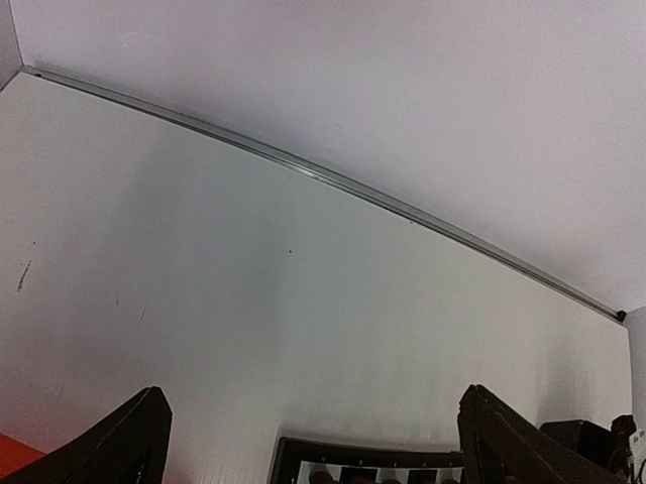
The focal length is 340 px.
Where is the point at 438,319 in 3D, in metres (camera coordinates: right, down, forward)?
(0.125, 0.083, 0.323)

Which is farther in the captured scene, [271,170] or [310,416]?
[271,170]

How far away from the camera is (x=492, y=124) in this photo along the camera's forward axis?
0.27 metres

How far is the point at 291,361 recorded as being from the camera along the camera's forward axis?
25.3 centimetres

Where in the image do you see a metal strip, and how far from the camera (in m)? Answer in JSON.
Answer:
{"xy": [333, 182], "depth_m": 0.356}

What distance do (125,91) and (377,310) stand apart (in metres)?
0.33

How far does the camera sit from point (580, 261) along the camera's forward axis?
0.41 meters

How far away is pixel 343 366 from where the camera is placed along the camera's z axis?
0.875 feet

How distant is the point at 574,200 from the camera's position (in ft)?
1.03

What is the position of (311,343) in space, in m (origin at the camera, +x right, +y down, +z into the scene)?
(-0.002, 0.085, 0.265)

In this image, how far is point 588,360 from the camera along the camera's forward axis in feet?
1.34

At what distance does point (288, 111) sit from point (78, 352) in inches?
10.61

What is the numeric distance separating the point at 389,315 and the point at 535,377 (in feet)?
0.78

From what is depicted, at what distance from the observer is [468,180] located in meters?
0.34

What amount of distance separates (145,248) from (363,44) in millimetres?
230

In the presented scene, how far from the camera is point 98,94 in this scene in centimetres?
28.6

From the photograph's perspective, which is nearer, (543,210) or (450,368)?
(450,368)

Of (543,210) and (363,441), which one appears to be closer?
(363,441)
